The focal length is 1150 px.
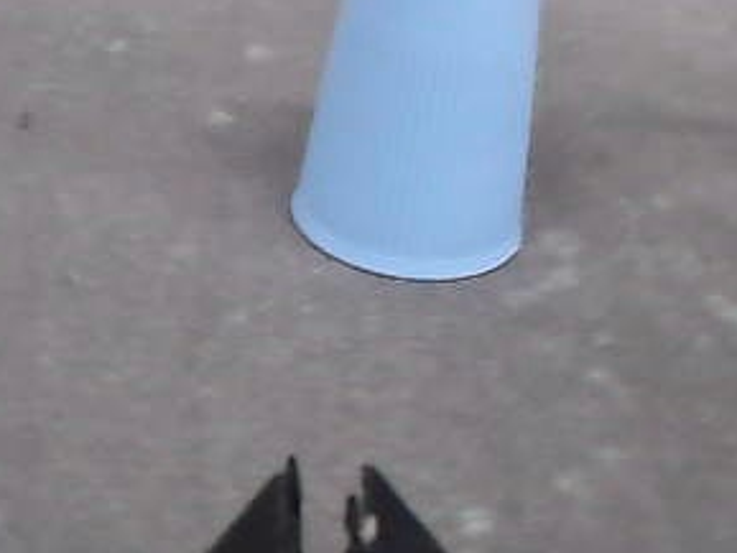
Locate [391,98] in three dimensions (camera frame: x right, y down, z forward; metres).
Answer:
(0.007, -0.057, 0.365)

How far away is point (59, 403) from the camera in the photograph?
316 millimetres

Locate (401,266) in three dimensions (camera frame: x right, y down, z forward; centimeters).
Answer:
(1.1, -0.3, 38.8)

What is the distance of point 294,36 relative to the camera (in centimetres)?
55.9

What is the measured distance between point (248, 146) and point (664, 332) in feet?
0.580

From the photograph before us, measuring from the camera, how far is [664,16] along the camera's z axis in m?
0.637

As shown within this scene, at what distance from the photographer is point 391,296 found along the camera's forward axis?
14.93 inches

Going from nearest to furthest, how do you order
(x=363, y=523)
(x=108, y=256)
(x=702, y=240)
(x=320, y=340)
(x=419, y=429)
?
(x=363, y=523), (x=419, y=429), (x=320, y=340), (x=108, y=256), (x=702, y=240)

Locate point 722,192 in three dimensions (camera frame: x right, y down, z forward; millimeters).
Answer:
(142, -34, 470)

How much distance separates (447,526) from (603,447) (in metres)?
0.058

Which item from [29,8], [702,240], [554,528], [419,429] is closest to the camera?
[554,528]

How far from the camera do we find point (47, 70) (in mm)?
494

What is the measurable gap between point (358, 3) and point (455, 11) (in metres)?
0.035

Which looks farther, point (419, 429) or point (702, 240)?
point (702, 240)

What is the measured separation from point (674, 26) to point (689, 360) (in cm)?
31.1

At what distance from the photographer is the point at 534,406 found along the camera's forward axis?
1.116 ft

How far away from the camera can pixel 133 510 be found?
286 millimetres

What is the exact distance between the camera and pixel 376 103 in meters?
0.368

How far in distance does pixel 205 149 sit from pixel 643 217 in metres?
0.171

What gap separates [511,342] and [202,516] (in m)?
0.122

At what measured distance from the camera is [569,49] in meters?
0.582

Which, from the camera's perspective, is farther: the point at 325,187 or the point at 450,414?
the point at 325,187

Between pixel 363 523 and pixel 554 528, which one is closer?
pixel 363 523
